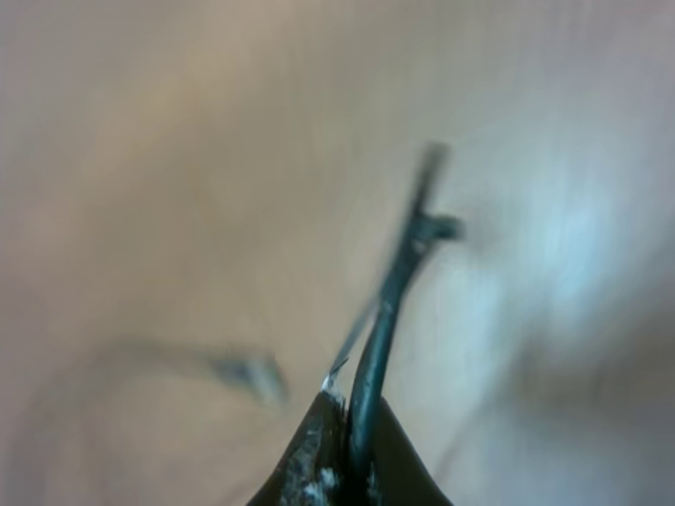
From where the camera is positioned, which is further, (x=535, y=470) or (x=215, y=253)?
(x=215, y=253)

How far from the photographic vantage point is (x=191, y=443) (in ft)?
0.93

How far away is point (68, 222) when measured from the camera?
0.37 metres

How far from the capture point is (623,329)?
174 mm

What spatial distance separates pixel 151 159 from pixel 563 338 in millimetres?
283

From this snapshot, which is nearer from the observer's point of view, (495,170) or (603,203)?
(603,203)

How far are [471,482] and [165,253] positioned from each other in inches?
9.03

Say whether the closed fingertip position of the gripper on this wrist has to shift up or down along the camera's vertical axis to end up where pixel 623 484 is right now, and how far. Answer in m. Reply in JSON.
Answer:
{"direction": "down", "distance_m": 0.055}

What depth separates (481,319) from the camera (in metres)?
0.20

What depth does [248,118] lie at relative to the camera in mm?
283

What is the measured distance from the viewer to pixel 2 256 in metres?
0.41

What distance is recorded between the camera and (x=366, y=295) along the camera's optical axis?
232 millimetres

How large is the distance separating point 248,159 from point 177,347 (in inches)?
5.00

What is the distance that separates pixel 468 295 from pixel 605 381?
64 mm

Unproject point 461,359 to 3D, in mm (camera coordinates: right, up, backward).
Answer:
(57, -48, -205)

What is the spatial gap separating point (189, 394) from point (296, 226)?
12.6 centimetres

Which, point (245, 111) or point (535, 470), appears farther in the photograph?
point (245, 111)

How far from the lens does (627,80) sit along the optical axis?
18.1 centimetres

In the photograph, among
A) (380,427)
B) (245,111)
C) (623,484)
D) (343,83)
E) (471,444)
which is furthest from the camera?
(245,111)

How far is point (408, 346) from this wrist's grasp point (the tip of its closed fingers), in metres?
0.13

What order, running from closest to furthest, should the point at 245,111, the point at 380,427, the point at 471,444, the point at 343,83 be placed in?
the point at 380,427 < the point at 471,444 < the point at 343,83 < the point at 245,111

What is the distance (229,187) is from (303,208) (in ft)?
0.19

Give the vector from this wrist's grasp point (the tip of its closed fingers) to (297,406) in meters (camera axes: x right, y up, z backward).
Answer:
(-0.026, -0.048, -0.152)

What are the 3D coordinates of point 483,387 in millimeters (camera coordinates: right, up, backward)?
(65, -60, -200)

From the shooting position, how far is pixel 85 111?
367 mm

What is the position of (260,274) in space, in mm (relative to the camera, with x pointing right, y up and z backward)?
(-44, -13, -267)

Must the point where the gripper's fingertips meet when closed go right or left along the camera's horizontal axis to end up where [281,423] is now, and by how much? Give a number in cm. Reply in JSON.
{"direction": "left", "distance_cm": 3.5}
